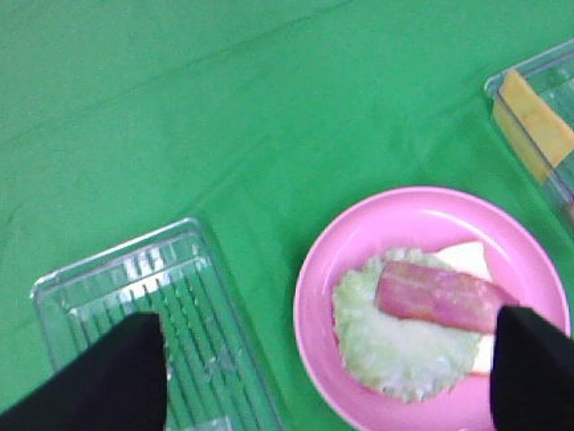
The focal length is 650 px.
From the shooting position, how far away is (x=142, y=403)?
0.108 metres

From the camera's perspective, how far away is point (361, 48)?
0.623 m

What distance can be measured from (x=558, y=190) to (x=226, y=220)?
0.278 metres

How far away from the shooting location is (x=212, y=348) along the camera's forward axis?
532 millimetres

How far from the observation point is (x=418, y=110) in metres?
0.597

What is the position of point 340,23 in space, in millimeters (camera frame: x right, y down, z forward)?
(52, -189, 635)

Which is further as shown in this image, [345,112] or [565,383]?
[345,112]

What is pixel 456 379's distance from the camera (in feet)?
1.617

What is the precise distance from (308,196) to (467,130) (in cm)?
15.9

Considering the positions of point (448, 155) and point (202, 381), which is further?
point (448, 155)

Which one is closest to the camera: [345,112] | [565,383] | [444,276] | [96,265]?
[565,383]

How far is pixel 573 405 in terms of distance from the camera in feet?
0.287

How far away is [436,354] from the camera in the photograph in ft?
1.624

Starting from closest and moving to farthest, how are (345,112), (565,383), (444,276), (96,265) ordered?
(565,383) → (444,276) → (96,265) → (345,112)

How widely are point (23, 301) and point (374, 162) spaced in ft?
1.037

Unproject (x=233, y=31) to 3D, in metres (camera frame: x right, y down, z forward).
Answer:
(-0.052, -0.180, 0.636)

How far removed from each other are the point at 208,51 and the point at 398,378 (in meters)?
0.350

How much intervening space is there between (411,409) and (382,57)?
32.1cm

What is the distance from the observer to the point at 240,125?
1.970 ft

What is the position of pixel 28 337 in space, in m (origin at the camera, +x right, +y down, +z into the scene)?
(-0.205, 0.096, 0.544)

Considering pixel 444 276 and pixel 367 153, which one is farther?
pixel 367 153

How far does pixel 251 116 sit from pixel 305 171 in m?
0.076

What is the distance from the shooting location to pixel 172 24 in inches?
25.30
